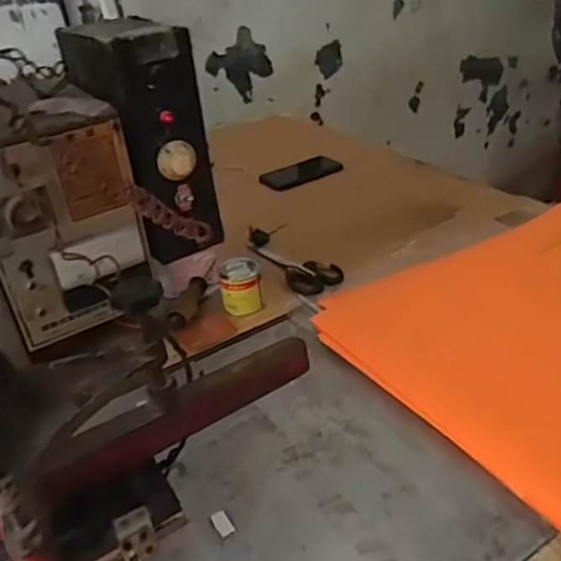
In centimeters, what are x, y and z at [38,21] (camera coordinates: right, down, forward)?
(-62.6, -67.2, 159.3)

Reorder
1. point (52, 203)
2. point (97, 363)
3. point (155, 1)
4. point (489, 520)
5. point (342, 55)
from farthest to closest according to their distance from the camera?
point (342, 55) → point (155, 1) → point (52, 203) → point (489, 520) → point (97, 363)

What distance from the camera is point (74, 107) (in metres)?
0.640

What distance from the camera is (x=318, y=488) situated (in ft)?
1.848

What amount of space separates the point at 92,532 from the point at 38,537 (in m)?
0.072

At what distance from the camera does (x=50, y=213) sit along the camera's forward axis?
2.032 feet

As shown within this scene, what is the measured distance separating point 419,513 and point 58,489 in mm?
296

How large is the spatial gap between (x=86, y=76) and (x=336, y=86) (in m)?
1.569

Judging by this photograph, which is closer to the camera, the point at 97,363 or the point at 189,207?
the point at 97,363

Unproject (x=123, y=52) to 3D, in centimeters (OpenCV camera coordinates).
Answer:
(-15.6, -22.7, 60.9)

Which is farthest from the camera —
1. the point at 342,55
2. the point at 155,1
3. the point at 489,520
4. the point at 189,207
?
the point at 342,55

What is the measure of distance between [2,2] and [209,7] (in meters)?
0.569

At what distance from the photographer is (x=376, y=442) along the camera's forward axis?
0.605 m

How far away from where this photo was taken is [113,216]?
0.663 meters

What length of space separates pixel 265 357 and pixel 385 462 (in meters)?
0.171

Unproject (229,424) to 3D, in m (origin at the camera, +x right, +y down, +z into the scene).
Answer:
(-0.053, 0.150, 0.643)

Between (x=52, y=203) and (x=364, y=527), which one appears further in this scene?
(x=52, y=203)

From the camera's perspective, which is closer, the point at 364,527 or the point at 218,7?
the point at 364,527

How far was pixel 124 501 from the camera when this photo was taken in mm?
467

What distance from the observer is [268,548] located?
0.517m

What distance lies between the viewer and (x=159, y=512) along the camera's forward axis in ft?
1.522

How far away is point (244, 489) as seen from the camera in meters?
0.571
